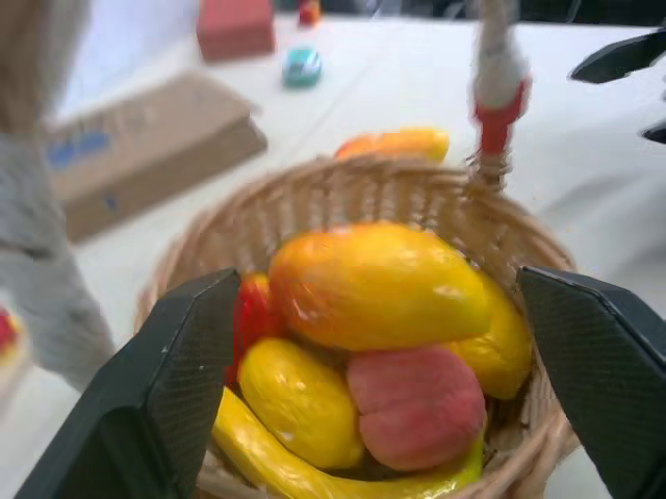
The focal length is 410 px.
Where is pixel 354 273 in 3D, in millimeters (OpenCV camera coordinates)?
(9, 10, 174)

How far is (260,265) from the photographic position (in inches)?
9.99

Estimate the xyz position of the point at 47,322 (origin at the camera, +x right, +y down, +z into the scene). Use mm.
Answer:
(-68, 17, 97)

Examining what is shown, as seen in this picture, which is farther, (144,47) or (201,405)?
(144,47)

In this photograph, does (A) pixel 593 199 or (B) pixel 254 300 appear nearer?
(B) pixel 254 300

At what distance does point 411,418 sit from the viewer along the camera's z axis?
17.3cm

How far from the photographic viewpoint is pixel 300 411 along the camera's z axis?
0.618 feet

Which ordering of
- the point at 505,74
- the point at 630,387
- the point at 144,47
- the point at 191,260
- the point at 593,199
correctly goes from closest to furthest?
the point at 630,387 → the point at 505,74 → the point at 191,260 → the point at 593,199 → the point at 144,47

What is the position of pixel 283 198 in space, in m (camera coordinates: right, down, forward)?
(-0.029, -0.032, 0.246)

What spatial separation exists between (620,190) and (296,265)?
30.7 centimetres

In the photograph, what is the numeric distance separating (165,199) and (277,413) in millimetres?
294

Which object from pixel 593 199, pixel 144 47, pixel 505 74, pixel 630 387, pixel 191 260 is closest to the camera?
pixel 630 387

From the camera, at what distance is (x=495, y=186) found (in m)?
0.204

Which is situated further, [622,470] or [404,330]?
[404,330]

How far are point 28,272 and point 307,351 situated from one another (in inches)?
5.64

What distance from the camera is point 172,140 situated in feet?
1.369

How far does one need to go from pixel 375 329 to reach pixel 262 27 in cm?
63.5

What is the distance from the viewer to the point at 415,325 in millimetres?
170

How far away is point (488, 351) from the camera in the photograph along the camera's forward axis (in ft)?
0.639

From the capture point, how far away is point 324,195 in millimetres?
252

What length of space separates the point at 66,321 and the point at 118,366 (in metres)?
0.049

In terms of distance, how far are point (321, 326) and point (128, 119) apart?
0.407 metres

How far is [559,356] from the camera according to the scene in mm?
85
